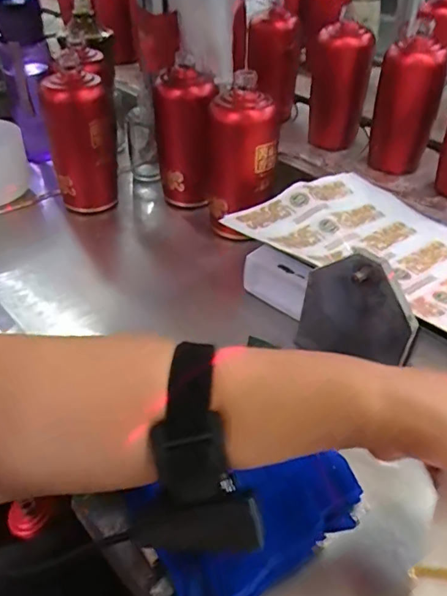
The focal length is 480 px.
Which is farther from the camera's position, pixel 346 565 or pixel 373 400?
pixel 346 565

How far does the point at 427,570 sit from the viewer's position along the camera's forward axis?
10.64 inches

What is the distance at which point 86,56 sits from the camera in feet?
2.005

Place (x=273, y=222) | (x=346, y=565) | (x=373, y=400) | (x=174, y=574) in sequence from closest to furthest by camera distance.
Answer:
(x=373, y=400) → (x=174, y=574) → (x=346, y=565) → (x=273, y=222)

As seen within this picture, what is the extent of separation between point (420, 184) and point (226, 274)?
31.6cm

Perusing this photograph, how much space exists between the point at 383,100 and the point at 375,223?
221mm

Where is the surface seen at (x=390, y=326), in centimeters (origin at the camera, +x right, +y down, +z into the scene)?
(13.1, 2.2, 37.8)

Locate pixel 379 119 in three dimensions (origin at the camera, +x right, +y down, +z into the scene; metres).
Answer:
(0.218, -0.250, 0.674)

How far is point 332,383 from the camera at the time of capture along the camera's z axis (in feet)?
0.777

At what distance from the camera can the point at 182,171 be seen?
64.0cm

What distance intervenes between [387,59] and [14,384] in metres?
0.623

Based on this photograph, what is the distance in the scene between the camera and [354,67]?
685 millimetres

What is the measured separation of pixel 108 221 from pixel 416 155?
440mm

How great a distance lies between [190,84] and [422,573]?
53.2 centimetres

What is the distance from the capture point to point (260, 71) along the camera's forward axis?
0.728 m

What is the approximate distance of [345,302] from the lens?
0.399m

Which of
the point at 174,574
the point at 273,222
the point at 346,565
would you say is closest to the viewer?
the point at 174,574

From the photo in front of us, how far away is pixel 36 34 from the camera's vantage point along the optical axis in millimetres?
596

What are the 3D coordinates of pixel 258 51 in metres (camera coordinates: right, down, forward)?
(0.052, -0.372, 0.729)

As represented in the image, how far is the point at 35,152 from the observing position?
717 mm

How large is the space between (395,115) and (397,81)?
4.2 centimetres

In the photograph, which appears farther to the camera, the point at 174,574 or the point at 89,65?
the point at 89,65
